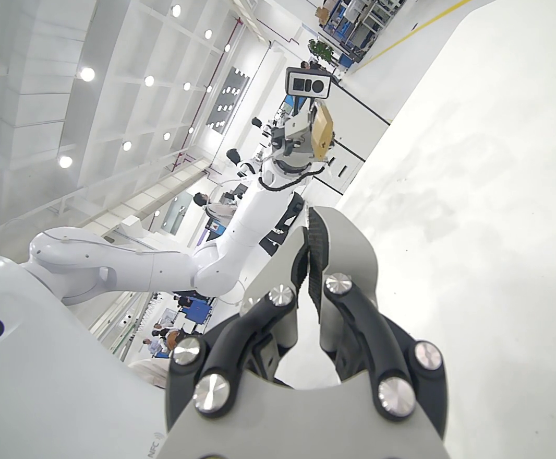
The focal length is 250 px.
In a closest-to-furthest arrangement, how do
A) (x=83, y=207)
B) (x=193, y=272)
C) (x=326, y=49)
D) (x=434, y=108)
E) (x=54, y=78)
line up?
(x=434, y=108), (x=193, y=272), (x=54, y=78), (x=83, y=207), (x=326, y=49)

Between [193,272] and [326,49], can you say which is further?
[326,49]

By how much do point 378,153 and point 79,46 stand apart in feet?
12.946

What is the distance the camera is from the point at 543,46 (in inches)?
9.23

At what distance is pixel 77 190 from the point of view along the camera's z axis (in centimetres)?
398.5

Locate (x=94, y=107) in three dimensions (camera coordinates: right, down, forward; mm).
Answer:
(-2525, -1673, 3412)

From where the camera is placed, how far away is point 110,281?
1.747 ft

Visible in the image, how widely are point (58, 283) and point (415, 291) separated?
0.577 meters

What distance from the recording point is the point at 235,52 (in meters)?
5.441

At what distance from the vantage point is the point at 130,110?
411.9 centimetres

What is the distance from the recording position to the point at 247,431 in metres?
0.053

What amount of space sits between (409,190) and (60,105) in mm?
4190

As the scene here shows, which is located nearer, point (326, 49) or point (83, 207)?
point (83, 207)

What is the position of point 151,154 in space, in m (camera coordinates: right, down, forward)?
(-2.609, -1.576, 5.268)

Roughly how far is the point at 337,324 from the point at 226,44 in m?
6.808

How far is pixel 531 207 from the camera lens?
7.21 inches

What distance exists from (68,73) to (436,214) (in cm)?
417.1

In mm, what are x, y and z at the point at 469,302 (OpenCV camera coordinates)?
(164, 62, 199)

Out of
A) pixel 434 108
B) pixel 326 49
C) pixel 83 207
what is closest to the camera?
pixel 434 108

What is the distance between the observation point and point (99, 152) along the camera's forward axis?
158.24 inches

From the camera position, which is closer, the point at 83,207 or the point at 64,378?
the point at 64,378

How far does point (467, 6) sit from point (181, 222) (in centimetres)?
573.8

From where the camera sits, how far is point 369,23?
14.566 feet
